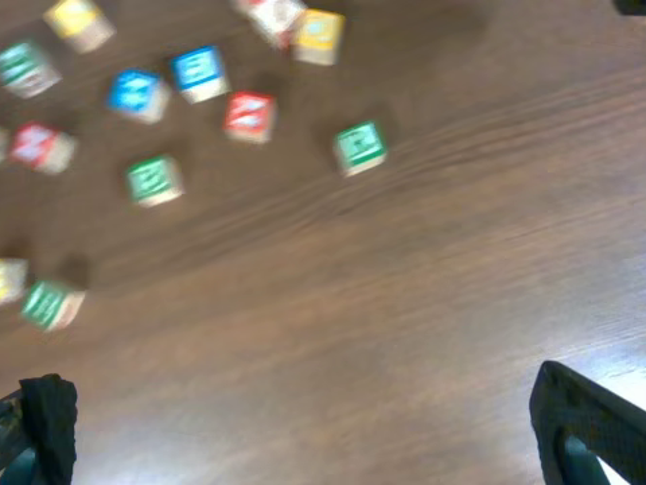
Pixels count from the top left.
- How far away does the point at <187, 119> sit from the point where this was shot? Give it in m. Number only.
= 0.386
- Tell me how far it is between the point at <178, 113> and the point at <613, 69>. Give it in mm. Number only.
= 372
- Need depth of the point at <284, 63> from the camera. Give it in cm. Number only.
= 38.7
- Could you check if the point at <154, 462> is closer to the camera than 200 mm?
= nope
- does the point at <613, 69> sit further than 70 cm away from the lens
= nope
